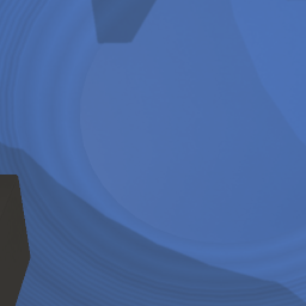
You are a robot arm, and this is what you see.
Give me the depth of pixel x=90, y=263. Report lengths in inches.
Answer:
Close to 6.3 in.
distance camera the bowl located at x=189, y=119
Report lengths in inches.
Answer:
Close to 5.6 in.
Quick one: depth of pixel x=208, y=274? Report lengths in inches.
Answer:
6.5 in from the camera.
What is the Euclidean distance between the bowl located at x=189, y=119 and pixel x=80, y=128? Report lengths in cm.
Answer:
My estimate is 2.4 cm.
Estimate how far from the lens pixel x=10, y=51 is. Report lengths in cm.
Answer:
Approximately 13.1 cm.
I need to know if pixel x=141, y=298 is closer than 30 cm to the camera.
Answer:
Yes
